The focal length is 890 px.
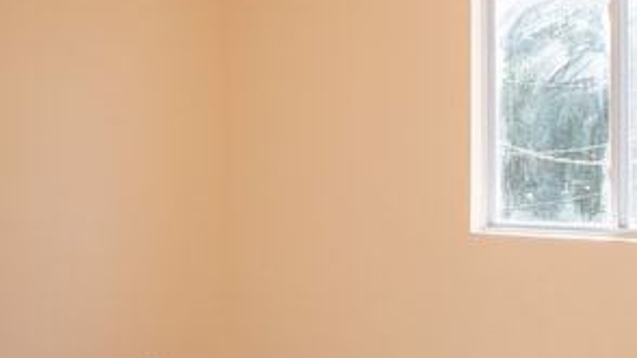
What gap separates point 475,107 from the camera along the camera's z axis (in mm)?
4309

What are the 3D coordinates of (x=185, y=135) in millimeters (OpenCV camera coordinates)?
(-763, -251, 5119)

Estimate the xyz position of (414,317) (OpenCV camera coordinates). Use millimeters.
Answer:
(491, 701, 4510)

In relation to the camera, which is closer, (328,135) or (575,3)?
(575,3)

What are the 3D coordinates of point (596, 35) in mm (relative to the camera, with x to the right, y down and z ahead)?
(1281, -658, 4025)

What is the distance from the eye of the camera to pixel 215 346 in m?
5.30

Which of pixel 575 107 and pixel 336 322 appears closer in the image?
pixel 575 107

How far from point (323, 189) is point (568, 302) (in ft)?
4.90

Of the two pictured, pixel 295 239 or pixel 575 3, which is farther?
pixel 295 239

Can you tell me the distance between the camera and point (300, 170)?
16.3ft

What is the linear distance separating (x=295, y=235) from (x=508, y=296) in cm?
133

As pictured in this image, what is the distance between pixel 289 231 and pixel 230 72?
103cm

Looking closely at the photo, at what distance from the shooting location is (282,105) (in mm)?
5045

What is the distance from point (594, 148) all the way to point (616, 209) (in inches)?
11.7

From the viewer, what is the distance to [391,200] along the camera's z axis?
4590 millimetres

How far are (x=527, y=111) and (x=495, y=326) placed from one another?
3.42ft

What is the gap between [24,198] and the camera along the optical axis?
4.33 meters

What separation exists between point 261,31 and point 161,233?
128cm

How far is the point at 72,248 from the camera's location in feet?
14.9

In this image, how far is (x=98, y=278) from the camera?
467 centimetres

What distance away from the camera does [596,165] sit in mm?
4028
